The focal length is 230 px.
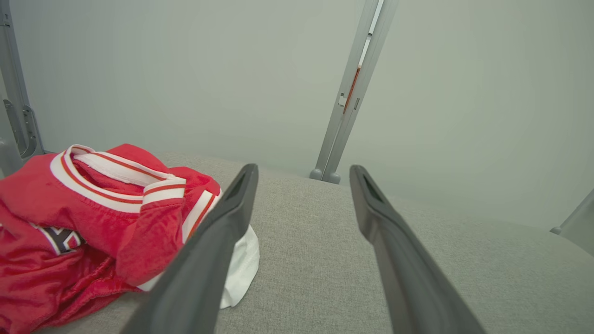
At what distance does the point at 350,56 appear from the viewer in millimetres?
625

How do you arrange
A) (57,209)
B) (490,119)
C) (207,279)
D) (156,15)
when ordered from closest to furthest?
(207,279) → (57,209) → (156,15) → (490,119)

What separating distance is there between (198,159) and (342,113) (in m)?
0.439

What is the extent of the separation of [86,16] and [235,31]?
0.418m

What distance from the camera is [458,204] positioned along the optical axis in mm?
820

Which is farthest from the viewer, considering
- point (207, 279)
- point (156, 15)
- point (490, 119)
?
point (490, 119)

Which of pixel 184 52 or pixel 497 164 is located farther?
pixel 497 164

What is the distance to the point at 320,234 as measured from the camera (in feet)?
1.031

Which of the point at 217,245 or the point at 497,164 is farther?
the point at 497,164

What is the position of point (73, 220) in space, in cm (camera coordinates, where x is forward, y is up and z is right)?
(17.0, -5.0, -17.6)

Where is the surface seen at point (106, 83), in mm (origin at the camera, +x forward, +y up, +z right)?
(673, 226, -582)

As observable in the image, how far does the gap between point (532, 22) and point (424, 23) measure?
29.5cm

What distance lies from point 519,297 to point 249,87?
70.9cm

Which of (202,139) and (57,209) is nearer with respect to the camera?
(57,209)

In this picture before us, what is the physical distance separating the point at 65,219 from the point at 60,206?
0.011 meters

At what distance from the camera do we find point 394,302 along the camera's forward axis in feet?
0.202

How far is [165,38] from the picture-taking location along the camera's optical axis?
2.024 feet

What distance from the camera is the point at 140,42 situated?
24.51 inches

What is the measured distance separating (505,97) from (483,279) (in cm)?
60.6

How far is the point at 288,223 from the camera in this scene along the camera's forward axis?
320mm

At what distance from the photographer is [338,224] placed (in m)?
0.344

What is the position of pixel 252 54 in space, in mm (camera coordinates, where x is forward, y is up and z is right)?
(631, 287, -124)

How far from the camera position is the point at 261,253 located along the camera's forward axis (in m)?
0.267
